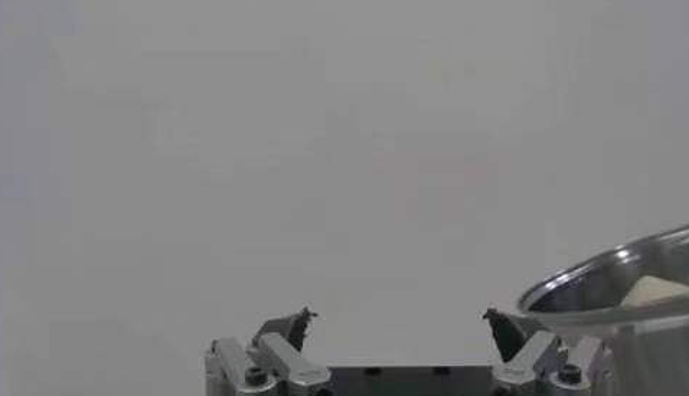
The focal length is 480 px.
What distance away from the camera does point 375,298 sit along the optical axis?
546mm

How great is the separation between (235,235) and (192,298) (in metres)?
0.094

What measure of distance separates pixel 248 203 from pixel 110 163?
178 mm

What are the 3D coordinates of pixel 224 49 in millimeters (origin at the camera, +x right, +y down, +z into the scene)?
(-139, -173, 567)

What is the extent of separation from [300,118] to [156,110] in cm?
17.5

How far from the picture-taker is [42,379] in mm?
606

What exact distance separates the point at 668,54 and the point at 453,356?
0.407 meters

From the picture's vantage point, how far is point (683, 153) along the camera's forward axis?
0.489 metres

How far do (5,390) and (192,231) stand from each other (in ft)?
1.055

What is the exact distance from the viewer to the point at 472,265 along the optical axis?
529mm

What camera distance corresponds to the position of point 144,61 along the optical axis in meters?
0.581

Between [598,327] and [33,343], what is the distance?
2.114ft

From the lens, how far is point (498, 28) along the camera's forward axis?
520 mm

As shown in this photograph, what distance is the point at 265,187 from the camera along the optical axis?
1.848 ft

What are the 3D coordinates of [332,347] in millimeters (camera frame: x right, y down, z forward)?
(-14, 176, 554)

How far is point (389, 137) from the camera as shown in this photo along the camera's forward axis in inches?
21.30

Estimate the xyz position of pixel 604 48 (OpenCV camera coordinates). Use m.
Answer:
(0.284, -0.163, 0.501)

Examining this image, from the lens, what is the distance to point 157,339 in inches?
22.99
